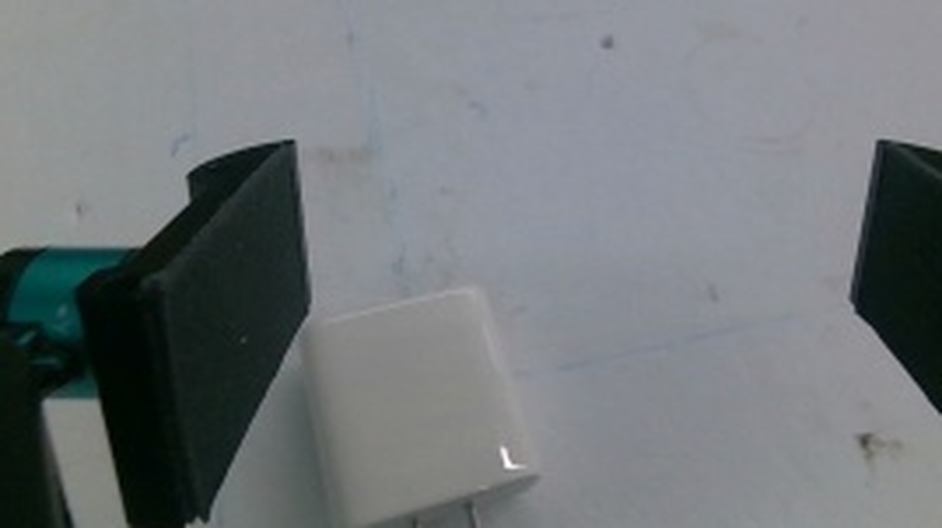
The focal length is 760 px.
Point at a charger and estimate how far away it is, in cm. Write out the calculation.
Pixel: (418, 428)
Edge pixels: (324, 464), (519, 423)
Apparent span = √((519 − 324)² + (464 − 423)²) = 199 px
True span ≈ 4.4 cm
Depth = focal length × true span ÷ apparent span = 760 × 4.4 ÷ 199 = 16.8 cm
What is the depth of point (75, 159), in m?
0.23
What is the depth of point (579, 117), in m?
0.26
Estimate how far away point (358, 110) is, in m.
0.25
